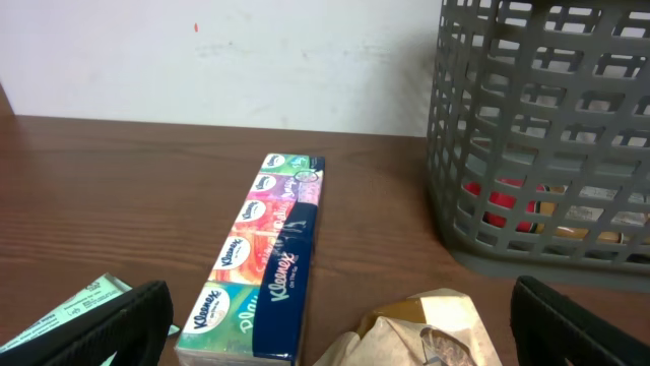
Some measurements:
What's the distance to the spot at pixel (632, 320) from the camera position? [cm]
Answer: 29.3 cm
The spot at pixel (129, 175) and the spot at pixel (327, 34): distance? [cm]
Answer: 36.4 cm
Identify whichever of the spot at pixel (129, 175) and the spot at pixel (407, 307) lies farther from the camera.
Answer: the spot at pixel (129, 175)
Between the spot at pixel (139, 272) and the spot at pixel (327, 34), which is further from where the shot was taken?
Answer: the spot at pixel (327, 34)
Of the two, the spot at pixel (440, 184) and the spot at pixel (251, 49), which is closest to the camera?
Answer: the spot at pixel (440, 184)
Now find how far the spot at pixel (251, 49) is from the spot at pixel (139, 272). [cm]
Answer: 38.8 cm
